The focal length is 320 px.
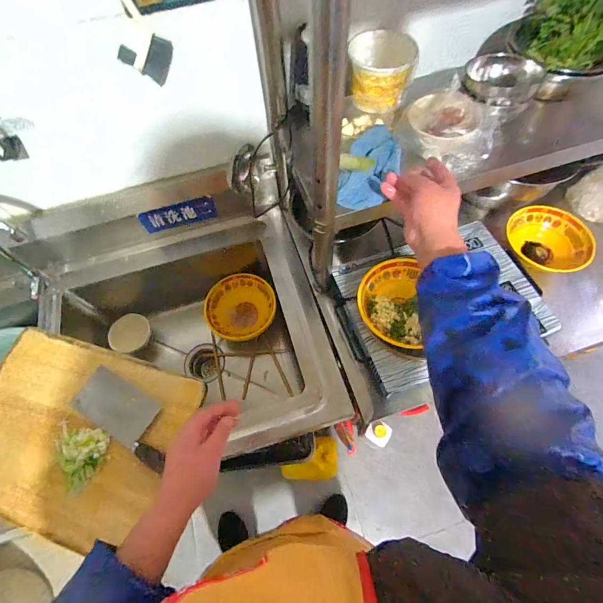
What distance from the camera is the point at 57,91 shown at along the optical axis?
62.7 centimetres

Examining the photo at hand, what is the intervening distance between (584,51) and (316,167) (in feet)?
1.994

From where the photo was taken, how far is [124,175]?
31.33 inches

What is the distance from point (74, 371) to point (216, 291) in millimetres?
392

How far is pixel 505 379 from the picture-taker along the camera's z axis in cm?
28.0

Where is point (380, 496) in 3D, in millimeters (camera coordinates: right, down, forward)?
(288, 715, 1183)

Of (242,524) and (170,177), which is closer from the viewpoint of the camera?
(170,177)

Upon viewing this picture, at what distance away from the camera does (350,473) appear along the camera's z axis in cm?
123.4

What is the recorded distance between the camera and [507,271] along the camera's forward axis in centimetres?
66.1

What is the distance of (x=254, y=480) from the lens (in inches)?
47.22

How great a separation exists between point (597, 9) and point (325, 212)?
2.089 ft

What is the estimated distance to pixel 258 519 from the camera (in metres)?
1.172

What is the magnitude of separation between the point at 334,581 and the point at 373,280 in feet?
1.527

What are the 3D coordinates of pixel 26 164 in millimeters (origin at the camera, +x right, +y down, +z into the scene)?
(-560, -280, 658)

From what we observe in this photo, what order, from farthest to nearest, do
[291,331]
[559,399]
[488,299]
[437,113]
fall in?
[291,331] > [437,113] > [488,299] > [559,399]

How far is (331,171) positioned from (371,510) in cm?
121.1

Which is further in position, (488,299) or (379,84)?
(379,84)

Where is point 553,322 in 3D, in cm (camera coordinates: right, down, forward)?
(46.6, 3.8, 59.8)

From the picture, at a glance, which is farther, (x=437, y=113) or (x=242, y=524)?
(x=242, y=524)

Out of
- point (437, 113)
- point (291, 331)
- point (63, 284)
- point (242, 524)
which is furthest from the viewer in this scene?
point (242, 524)

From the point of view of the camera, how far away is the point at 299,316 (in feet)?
2.303

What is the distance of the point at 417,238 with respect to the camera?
414 millimetres

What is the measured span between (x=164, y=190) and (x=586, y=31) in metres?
0.951
